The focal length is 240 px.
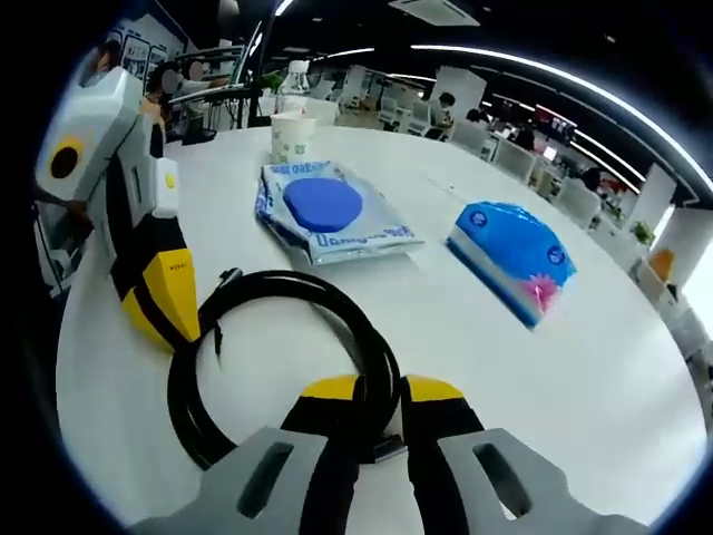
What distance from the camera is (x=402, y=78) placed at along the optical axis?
3734 millimetres

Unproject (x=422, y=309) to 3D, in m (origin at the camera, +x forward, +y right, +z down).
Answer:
(0.180, 0.035, 0.029)

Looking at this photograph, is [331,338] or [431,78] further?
[431,78]

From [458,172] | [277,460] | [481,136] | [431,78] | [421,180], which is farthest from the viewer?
[431,78]

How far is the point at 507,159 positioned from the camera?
7.212 feet

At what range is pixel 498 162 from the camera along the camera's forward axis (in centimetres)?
233.1

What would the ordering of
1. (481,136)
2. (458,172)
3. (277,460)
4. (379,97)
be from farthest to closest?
(379,97) > (481,136) > (458,172) > (277,460)

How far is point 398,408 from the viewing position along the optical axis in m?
0.115

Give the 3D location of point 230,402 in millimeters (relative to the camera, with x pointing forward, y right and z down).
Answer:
(95, -79, 70)

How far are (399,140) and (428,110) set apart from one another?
294.7 centimetres

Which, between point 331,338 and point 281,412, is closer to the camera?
point 281,412

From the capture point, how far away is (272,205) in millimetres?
229

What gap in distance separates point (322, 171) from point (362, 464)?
317mm

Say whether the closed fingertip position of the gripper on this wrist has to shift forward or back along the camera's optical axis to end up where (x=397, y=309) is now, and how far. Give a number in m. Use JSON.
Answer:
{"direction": "forward", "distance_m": 0.046}

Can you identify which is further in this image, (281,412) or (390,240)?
(390,240)

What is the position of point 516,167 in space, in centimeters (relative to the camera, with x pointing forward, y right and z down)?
(209.5, 151.0, -114.0)

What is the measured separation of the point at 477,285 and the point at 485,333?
5.8cm

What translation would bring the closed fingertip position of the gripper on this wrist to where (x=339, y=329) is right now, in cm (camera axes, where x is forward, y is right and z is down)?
(2.2, -3.6, -1.8)

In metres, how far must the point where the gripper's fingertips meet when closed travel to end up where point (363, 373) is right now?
0.020

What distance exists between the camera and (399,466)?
92 millimetres

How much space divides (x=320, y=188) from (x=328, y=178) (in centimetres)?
2.8

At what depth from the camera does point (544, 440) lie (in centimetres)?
10.6

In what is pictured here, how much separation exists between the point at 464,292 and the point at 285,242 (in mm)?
161

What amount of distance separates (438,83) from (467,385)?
5179mm

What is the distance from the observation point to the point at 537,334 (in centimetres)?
18.6

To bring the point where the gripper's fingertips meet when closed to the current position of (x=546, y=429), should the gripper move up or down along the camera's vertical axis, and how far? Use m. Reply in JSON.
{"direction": "down", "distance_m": 0.062}

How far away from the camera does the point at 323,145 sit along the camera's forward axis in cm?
47.3
